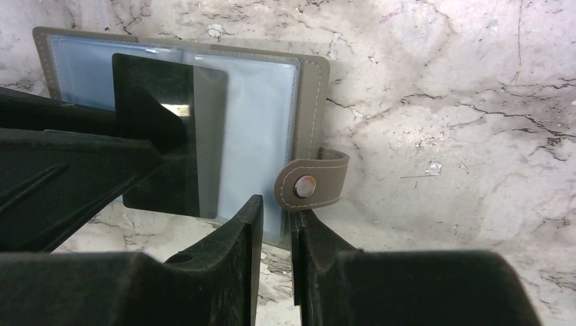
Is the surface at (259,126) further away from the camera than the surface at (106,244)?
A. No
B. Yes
A. No
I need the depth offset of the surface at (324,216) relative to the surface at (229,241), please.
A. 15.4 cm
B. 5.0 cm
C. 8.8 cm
C. 8.8 cm
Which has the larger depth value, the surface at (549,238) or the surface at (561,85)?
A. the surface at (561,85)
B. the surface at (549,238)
B. the surface at (549,238)
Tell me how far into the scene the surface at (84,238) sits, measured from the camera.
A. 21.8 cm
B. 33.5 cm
A. 21.8 cm
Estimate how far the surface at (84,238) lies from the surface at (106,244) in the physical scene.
1.9 cm
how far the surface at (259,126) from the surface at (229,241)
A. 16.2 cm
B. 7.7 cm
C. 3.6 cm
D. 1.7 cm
B. 7.7 cm
